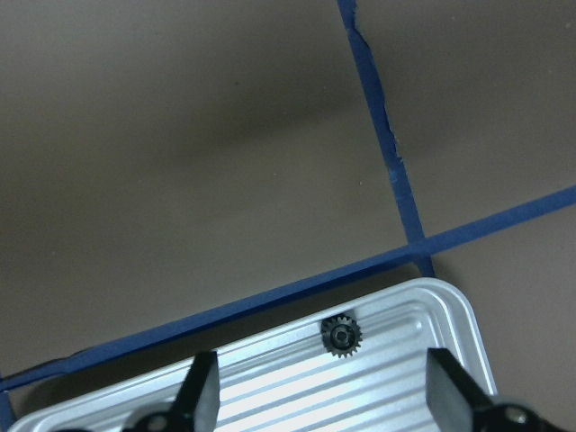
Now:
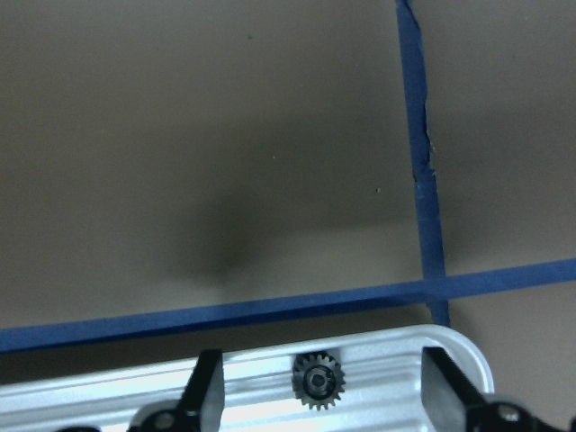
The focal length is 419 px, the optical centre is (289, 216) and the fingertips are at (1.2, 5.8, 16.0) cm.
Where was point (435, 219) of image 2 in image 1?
[408, 195]
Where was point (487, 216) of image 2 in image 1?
[449, 185]
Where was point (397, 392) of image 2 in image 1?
[403, 333]
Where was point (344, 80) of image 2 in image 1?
[317, 102]
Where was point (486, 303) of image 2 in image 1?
[460, 253]
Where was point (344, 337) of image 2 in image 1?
[354, 300]
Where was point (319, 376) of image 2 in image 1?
[341, 332]
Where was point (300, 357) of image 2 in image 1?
[324, 321]
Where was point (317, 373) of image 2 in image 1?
[340, 331]
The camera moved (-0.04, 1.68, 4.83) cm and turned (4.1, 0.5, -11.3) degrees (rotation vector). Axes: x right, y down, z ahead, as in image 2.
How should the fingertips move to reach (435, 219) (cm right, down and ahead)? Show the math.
Match in image 1: (408, 195)
Lens distortion: small
Without the rotation = (408, 195) rotated by (-4.1, -0.5, 11.3) degrees = (403, 248)
Disparity in x = 403 - 435 = -32 px
Pixels from centre = 403 - 289 = 114 px
Depth = (focal length * move right - pixels from centre * move ahead) / disparity = (419 * (-0.04) - 114 * 4.83) / (-32) = (-16.76 - 550.62) / (-32) = -567.38 / (-32) = 17.7 cm
Right of the camera = (x - centre x) * depth / focal length = (435 - 289) * 17.7 / 419 = 6.2 cm
Down from the camera = (y - centre y) * depth / focal length = (219 - 216) * 17.7 / 419 = 0.1 cm
From the fingertips = (right, down, depth) - fingertips = (6.2, 0.1, 17.7) - (1.2, 5.8, 16.0) = (5.0, -5.7, 1.7) cm
Would closing now pinch that exact spot? no
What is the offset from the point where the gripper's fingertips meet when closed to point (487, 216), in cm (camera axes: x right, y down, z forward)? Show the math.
Match in image 1: (449, 185)
Lens distortion: small
Without the rotation = (449, 185) rotated by (-4.1, -0.5, 11.3) degrees = (445, 246)
Disparity in x = 445 - 487 = -42 px
Pixels from centre = 445 - 289 = 156 px
Depth = (focal length * move right - pixels from centre * move ahead) / disparity = (419 * (-0.04) - 156 * 4.83) / (-42) = (-16.76 - 753.48) / (-42) = -770.24 / (-42) = 18.3 cm
Right of the camera = (x - centre x) * depth / focal length = (487 - 289) * 18.3 / 419 = 8.6 cm
Down from the camera = (y - centre y) * depth / focal length = (216 - 216) * 18.3 / 419 = 0.0 cm
From the fingertips = (right, down, depth) - fingertips = (8.6, 0.0, 18.3) - (1.2, 5.8, 16.0) = (7.4, -5.8, 2.3) cm
Would closing now pinch that exact spot? no
